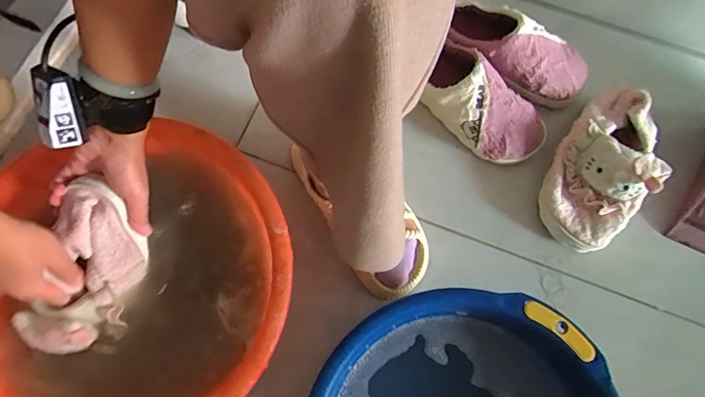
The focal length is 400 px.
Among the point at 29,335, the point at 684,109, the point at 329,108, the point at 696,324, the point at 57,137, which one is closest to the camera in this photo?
the point at 329,108

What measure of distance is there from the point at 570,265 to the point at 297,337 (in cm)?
48.3

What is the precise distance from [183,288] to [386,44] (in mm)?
410

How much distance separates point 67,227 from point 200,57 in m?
0.353

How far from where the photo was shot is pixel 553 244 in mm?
580

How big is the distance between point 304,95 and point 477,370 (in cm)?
38.0

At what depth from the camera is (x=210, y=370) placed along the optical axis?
0.448 metres

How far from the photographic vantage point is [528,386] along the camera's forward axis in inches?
17.71

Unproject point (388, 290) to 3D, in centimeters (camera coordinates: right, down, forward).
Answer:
(4.7, 12.1, 52.9)

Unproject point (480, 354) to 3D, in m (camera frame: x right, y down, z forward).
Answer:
(0.147, 0.180, 0.465)

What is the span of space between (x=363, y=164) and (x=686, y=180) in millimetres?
716

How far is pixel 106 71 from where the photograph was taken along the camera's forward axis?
13.96 inches

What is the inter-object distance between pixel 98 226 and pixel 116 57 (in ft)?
0.658

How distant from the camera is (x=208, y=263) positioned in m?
0.494

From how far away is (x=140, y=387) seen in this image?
446 mm

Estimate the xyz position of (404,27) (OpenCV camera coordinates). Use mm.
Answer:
(25, -83, 196)

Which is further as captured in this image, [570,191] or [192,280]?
[570,191]

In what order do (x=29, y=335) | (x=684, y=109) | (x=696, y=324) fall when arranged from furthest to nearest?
1. (x=684, y=109)
2. (x=696, y=324)
3. (x=29, y=335)

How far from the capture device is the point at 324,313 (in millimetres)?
746

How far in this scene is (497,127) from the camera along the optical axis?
56.7cm

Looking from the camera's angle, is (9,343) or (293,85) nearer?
(293,85)

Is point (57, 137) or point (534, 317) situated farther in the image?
point (534, 317)

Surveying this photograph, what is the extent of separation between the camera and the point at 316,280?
76.2 centimetres
